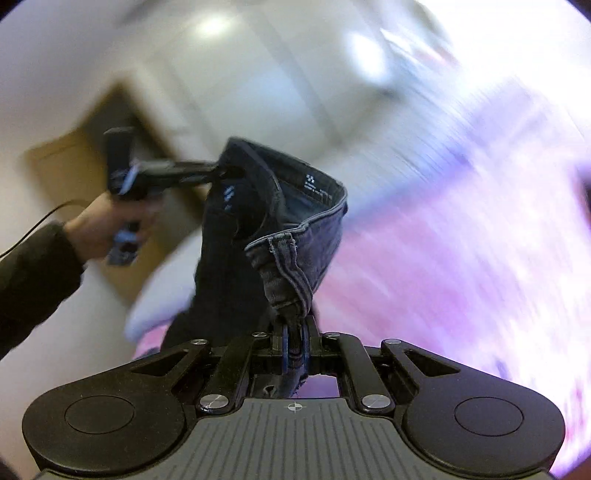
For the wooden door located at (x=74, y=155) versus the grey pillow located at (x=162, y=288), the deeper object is the wooden door.
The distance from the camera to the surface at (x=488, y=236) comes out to 57cm.
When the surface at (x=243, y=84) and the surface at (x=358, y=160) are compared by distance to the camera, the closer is the surface at (x=358, y=160).
